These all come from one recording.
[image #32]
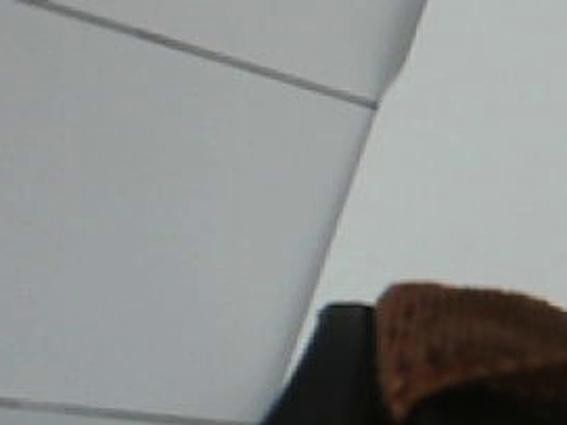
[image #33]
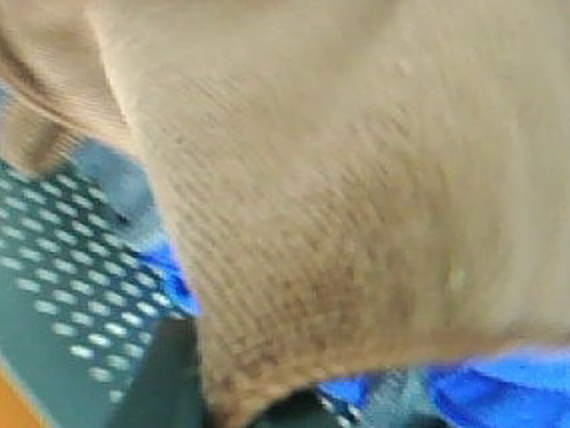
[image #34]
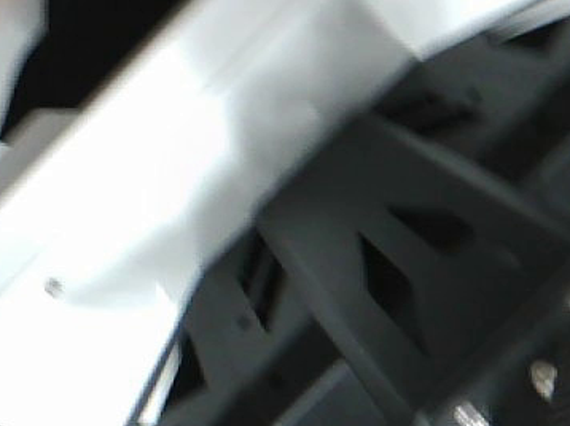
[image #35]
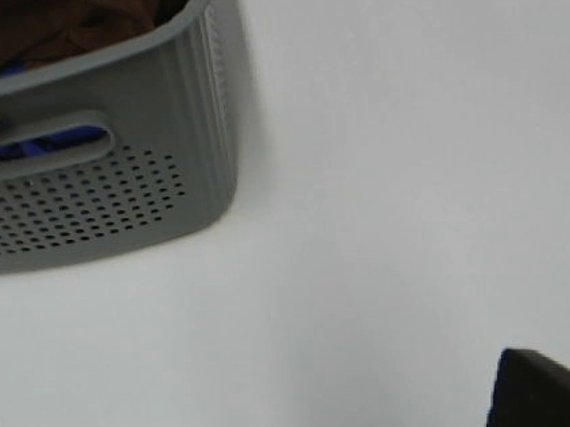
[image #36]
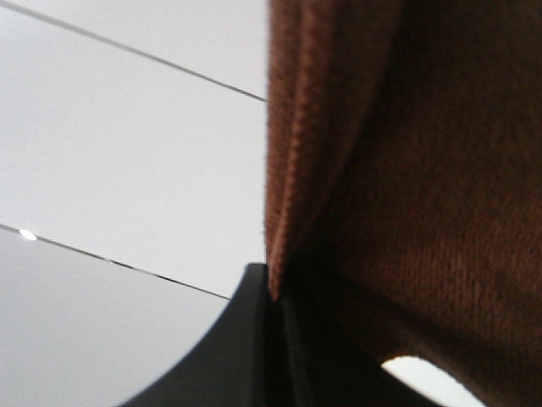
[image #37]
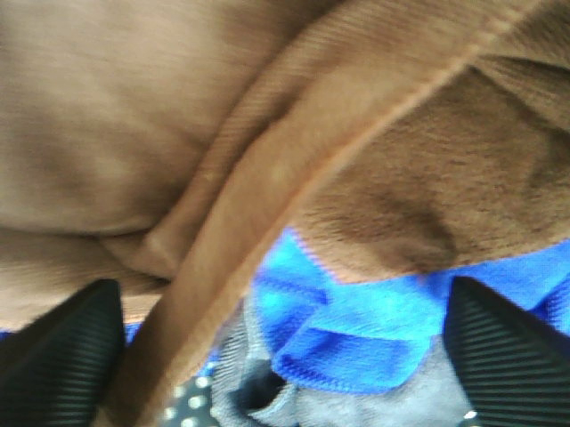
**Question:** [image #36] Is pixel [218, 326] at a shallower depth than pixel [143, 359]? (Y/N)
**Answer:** Y

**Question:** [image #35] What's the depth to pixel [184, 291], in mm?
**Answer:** approximately 449 mm

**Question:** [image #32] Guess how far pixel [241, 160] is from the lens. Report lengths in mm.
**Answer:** approximately 1022 mm

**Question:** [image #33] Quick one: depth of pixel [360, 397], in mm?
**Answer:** approximately 390 mm

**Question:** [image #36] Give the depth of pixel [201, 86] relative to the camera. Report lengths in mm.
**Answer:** approximately 598 mm

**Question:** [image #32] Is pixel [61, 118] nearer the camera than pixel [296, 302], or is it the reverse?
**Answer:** pixel [61, 118]

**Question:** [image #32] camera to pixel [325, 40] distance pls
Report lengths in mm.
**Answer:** approximately 1017 mm

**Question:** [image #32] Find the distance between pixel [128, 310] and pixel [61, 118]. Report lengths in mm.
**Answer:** approximately 202 mm

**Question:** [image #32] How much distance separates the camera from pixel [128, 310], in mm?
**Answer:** approximately 1025 mm

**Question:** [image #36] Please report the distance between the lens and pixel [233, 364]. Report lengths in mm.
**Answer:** approximately 71 mm

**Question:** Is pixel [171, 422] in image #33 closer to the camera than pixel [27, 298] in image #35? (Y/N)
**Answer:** Y

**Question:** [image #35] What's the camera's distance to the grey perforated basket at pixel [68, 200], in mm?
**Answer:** approximately 391 mm

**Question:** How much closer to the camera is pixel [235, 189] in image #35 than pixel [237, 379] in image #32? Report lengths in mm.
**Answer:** 612 mm

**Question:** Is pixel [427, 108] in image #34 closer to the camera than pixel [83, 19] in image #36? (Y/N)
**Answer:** Y

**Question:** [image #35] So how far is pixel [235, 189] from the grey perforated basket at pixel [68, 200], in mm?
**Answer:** approximately 132 mm

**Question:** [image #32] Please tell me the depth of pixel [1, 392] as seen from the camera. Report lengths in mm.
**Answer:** approximately 1002 mm

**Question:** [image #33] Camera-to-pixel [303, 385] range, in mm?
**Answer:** approximately 98 mm

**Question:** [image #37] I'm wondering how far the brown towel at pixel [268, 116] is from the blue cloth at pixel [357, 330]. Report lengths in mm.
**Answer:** approximately 86 mm

